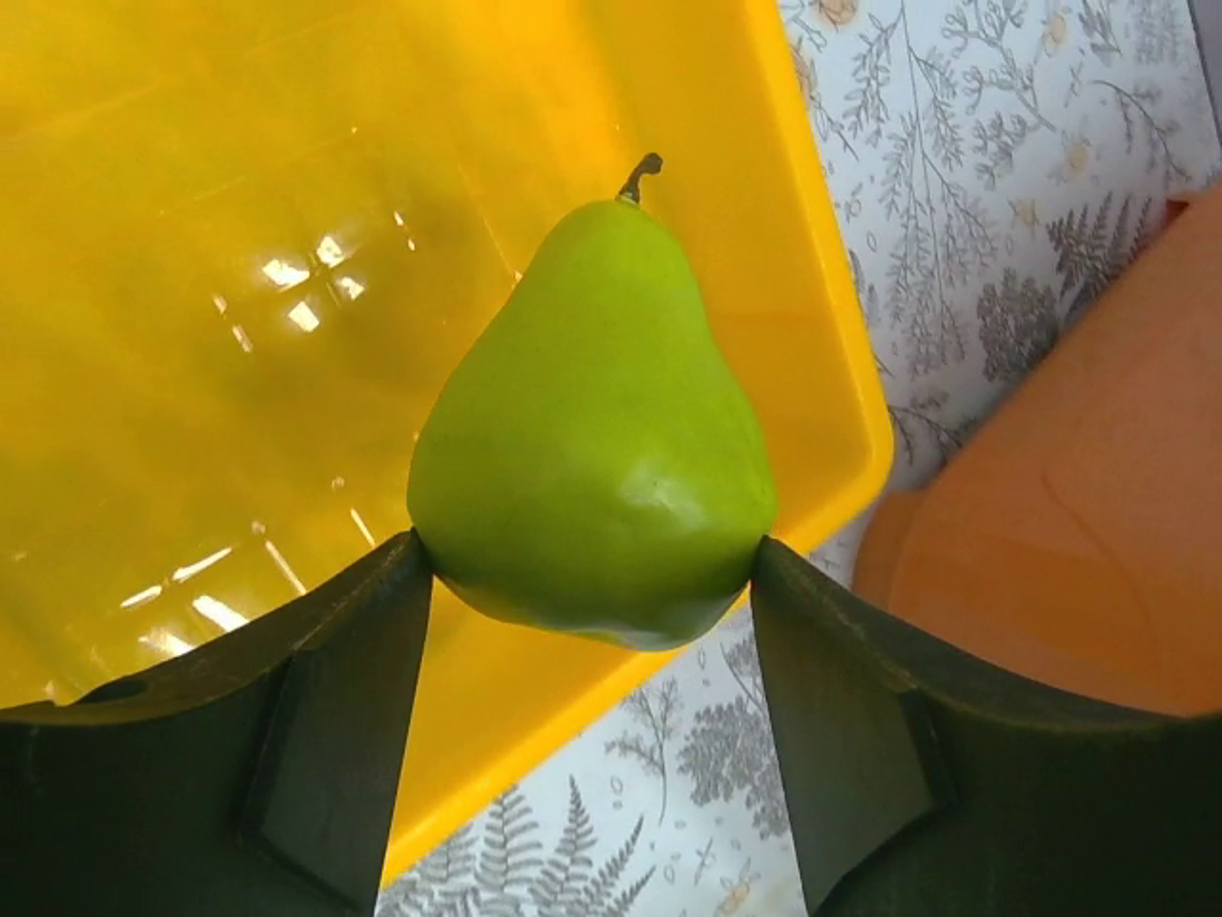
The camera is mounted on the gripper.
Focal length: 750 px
Which way does the green pear need to move relative to the camera to reach the yellow tray at (x=230, y=230), farther or closer?

farther

Would you say the green pear is narrower than 4 in? Return a boolean.

true

To bring the green pear to the yellow tray at (x=230, y=230), is the motion to the right or to the left in the image?

left

in the photo, does the yellow tray at (x=230, y=230) have to go down or up to get to the green pear?

down

